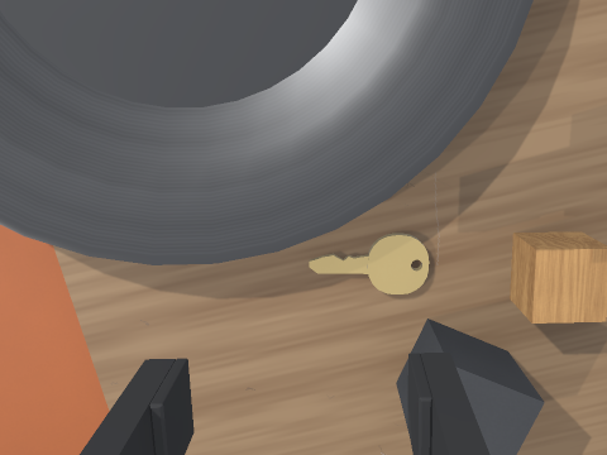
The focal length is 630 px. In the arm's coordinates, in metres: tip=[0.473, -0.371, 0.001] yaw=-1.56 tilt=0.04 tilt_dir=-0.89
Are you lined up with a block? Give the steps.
Block: at (484, 386)
Spot straight below the gripper: (309, 271)
Gap right in the image ~ 0.054 m
Gap up in the image ~ -0.027 m
Image right, in the arm's axes = (cos(yaw), sin(yaw)) = (cos(-1.56), sin(-1.56)) = (0.011, -1.000)
Image up, in the arm's axes = (-sin(yaw), cos(yaw)) = (1.000, 0.011)
Move = gap right * image right + gap up * image up = 0.054 * (0.011, -1.000) + (-0.027) * (1.000, 0.011) = (-0.026, -0.054) m
New position = tip + move = (0.473, -0.371) + (-0.026, -0.054) = (0.447, -0.425) m
Distance to move = sqrt((-0.026)**2 + (-0.054)**2) = 0.060 m
Lined up (within 0.02 m)? 0.060 >= 0.02, so no
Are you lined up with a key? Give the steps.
Key: at (382, 263)
Spot straight below the gripper: (309, 271)
Gap right in the image ~ 0.026 m
Gap up in the image ~ 0.003 m
Image right, in the arm's axes = (cos(yaw), sin(yaw)) = (cos(-1.56), sin(-1.56)) = (0.011, -1.000)
Image up, in the arm's axes = (-sin(yaw), cos(yaw)) = (1.000, 0.011)
Move = gap right * image right + gap up * image up = 0.026 * (0.011, -1.000) + 0.003 * (1.000, 0.011) = (0.003, -0.026) m
New position = tip + move = (0.473, -0.371) + (0.003, -0.026) = (0.476, -0.397) m
Distance to move = sqrt(0.003**2 + (-0.026)**2) = 0.026 m
Lined up (within 0.02 m)? 0.026 >= 0.02, so no
